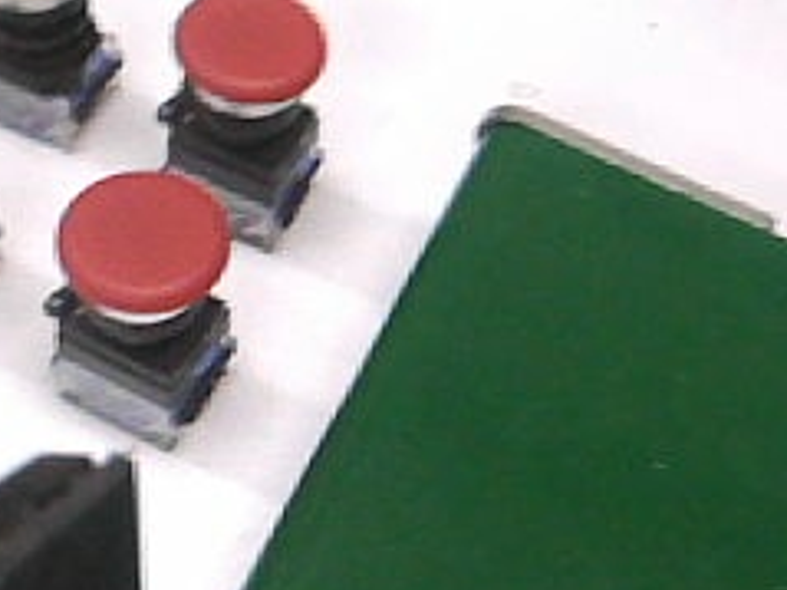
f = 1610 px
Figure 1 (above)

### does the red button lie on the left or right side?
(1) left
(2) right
(1)

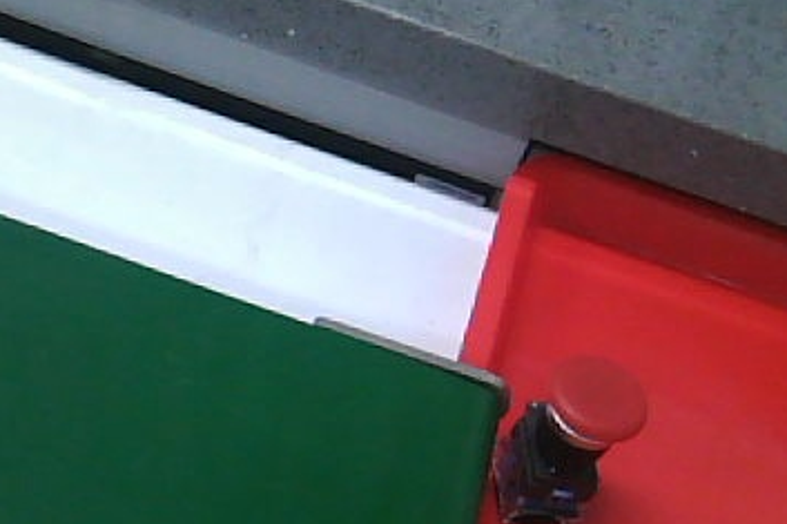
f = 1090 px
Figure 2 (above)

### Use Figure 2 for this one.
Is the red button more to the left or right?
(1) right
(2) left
(1)

